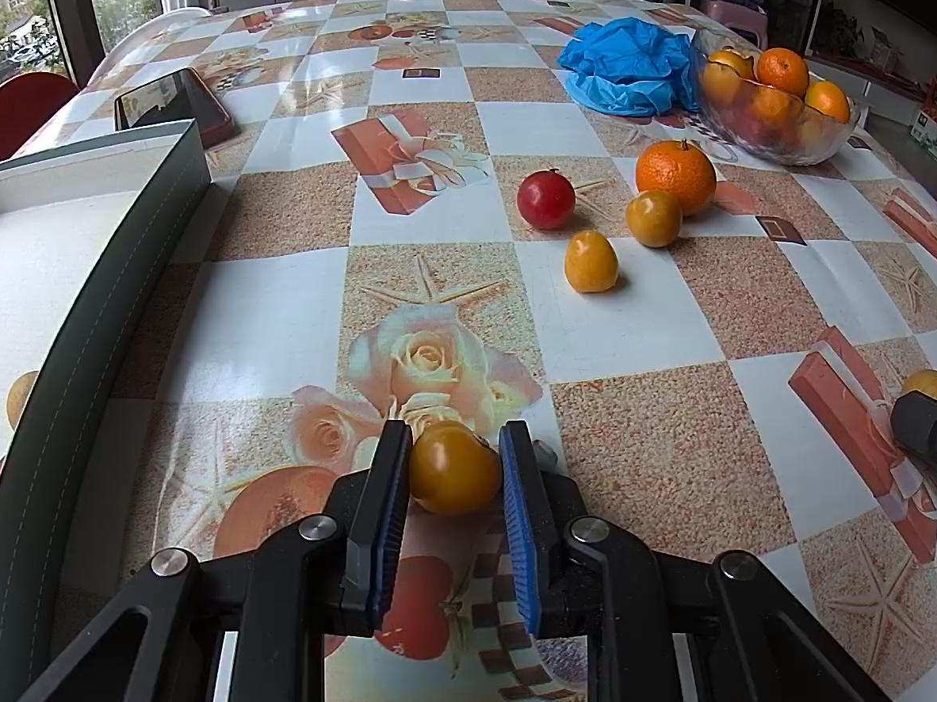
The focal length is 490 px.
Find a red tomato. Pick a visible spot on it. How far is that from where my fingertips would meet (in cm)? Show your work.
Where the fingertips would meet: at (456, 438), depth ~ 13.1 cm
Red tomato: at (545, 198), depth ~ 18.0 cm
Ahead = object depth - fingertip depth = 18.0 - 13.1 = 4.9 cm
Right of the fingertips ~ 3.4 cm
Down from the fingertips ~ -7.8 cm
Total distance = sqrt(ahead**2 + right**2 + down**2) = sqrt(4.9**2 + 3.4**2 + (-7.8)**2) = 9.8 cm
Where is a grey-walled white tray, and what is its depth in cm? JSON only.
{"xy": [88, 317], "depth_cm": 12.1}
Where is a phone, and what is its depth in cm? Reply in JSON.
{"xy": [173, 107], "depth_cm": 27.4}
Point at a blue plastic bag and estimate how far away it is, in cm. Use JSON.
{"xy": [627, 63], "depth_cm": 26.9}
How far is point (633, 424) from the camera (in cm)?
13.4
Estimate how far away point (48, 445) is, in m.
0.097
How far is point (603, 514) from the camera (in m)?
0.115
